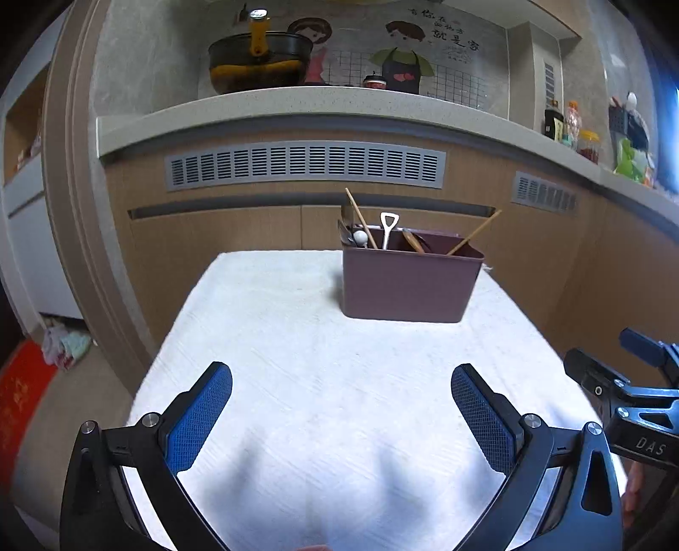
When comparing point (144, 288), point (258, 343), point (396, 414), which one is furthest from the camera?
point (144, 288)

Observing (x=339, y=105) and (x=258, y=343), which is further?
(x=339, y=105)

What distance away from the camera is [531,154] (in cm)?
43.8

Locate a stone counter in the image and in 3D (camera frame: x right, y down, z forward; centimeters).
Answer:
[297,106], at (-7.7, -32.0, 37.9)

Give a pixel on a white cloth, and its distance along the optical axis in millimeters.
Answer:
(297, 360), 285 millimeters

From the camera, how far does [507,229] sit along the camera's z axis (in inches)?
21.43

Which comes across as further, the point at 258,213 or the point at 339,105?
the point at 258,213

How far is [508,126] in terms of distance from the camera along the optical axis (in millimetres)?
392

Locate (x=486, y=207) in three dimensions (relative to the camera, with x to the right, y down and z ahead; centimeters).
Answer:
(34.0, -18.5, 52.1)

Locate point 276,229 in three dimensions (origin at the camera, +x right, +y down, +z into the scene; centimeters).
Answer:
(-13.4, -12.0, 52.6)

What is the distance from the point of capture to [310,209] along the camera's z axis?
1.671ft

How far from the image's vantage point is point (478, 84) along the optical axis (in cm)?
76.8

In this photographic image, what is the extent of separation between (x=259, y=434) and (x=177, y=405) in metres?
0.16

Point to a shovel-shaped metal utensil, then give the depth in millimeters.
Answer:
(388,229), 364 millimeters

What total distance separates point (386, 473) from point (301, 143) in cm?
51.4

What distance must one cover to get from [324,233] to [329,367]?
1.070ft

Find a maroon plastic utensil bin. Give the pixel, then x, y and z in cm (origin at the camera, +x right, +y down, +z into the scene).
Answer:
(405, 286), at (8.3, 0.0, 32.4)

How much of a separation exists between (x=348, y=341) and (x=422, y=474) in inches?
7.15

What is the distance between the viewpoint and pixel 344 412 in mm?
231

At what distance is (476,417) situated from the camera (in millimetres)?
81

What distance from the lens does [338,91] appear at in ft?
1.20
